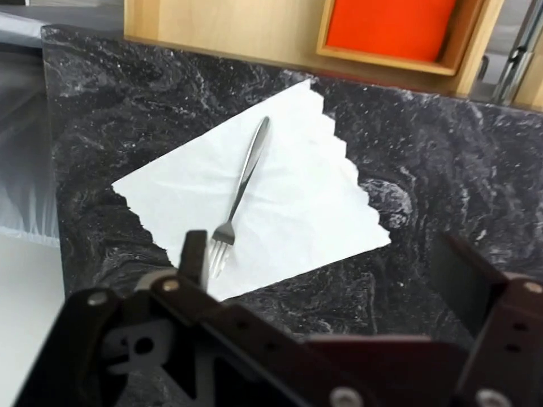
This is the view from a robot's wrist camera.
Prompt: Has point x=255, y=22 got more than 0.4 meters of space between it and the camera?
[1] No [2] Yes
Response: 2

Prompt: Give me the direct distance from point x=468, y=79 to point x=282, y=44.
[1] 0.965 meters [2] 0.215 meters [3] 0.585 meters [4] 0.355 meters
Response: 2

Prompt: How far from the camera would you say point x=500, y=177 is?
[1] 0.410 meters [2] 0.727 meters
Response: 1

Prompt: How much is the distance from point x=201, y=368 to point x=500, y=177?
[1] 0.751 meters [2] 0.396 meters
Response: 2

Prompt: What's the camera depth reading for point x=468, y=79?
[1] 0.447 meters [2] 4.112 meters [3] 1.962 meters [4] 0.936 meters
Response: 1

